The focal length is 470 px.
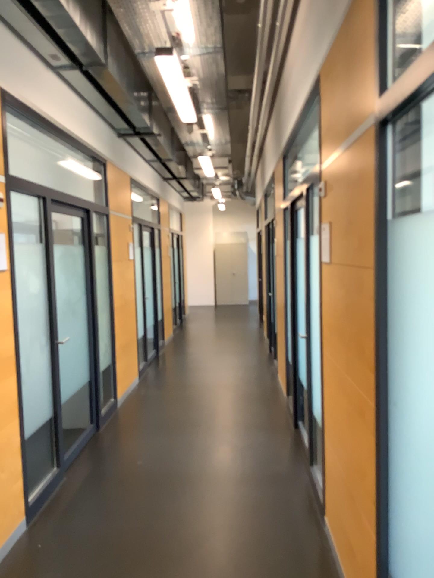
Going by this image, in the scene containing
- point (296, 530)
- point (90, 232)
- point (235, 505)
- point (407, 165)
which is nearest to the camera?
point (407, 165)

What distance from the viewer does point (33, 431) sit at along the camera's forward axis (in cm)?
308

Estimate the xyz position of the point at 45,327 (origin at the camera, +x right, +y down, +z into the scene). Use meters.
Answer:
(-1.17, 0.31, 3.24)

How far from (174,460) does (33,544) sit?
4.07 ft

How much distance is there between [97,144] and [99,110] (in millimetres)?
344

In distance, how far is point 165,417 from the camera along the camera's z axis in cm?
464

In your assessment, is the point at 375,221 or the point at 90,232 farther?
the point at 90,232

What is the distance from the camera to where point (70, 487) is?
329 centimetres

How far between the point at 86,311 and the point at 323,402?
250 centimetres

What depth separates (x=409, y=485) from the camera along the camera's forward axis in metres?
1.42

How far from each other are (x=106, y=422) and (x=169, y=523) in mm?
1844

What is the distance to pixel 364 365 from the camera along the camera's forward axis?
6.01ft

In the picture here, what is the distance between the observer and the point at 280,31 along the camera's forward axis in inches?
135

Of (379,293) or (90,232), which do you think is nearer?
(379,293)

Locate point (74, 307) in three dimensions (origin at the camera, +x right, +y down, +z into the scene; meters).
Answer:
(-1.24, 0.21, 4.15)

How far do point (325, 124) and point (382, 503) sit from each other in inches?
66.0

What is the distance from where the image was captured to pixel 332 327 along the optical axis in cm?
247

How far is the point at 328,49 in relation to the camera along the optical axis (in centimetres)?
235

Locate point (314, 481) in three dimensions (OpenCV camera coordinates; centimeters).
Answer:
(62, 125, 299)

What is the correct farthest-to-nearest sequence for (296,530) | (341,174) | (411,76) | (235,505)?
(235,505) > (296,530) > (341,174) > (411,76)

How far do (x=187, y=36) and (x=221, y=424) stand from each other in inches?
130

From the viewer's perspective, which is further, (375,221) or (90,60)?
(90,60)

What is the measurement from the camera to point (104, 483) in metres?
3.35
